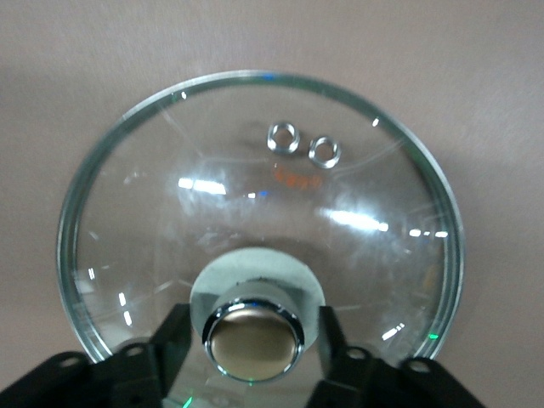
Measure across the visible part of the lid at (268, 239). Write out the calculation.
Real size ≈ 24.3 cm
Edge pixels: (59, 239), (462, 239)
Size in the image = 462 - 59 = 403 px
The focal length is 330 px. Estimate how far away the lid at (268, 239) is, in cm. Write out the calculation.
Distance = focal length × real size / size in the image = 330 × 24.3 / 403 = 19.9 cm
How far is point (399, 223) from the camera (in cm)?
19.7
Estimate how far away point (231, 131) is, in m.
0.182
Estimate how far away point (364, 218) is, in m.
0.196
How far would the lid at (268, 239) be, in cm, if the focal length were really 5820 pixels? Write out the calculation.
Distance = focal length × real size / size in the image = 5820 × 24.3 / 403 = 350.9 cm
